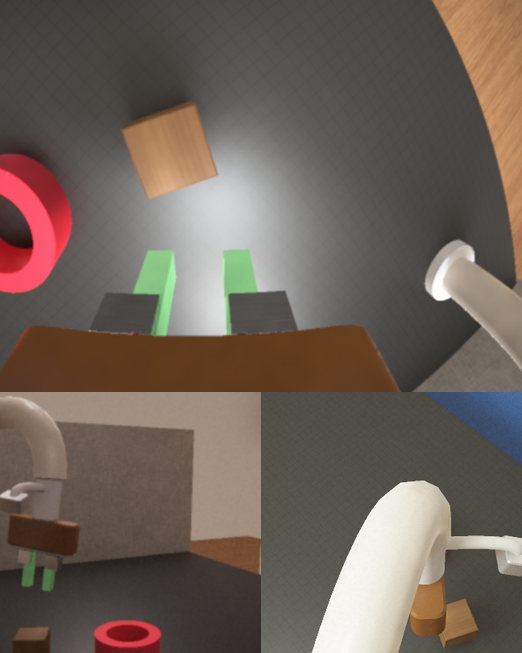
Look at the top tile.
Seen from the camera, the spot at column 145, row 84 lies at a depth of 0.234 m.
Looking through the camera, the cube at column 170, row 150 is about 0.206 m away.
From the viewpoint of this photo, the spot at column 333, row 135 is 0.294 m away.
